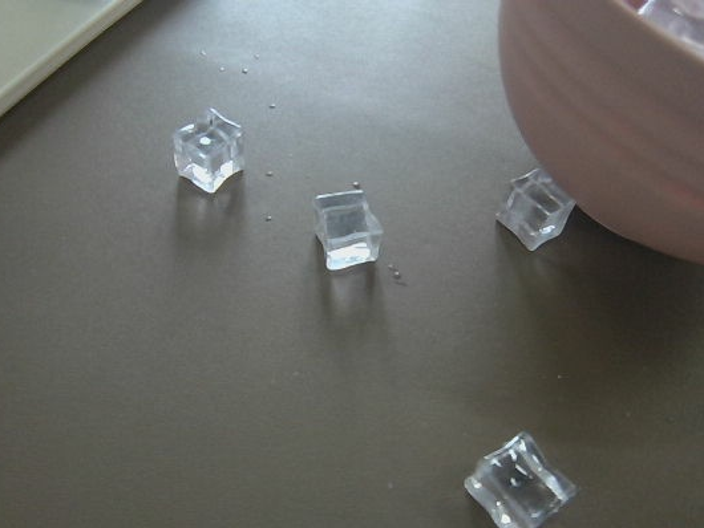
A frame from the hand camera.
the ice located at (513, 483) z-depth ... 19cm
